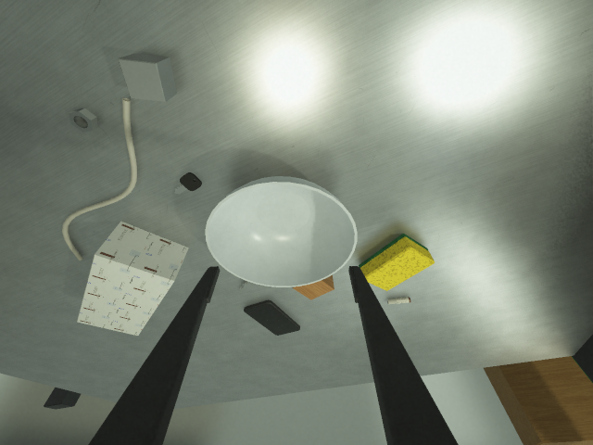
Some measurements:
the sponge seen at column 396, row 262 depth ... 37 centimetres.
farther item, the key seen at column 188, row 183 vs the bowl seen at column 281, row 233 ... The bowl.
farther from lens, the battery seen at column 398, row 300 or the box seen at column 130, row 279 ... The battery.
